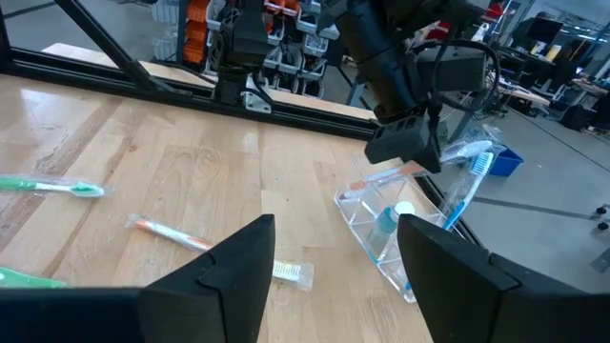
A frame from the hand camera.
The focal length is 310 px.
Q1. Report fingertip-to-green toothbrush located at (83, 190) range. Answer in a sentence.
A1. Measured from the fingertips, the green toothbrush located at (83, 190) is 33.9 centimeters away.

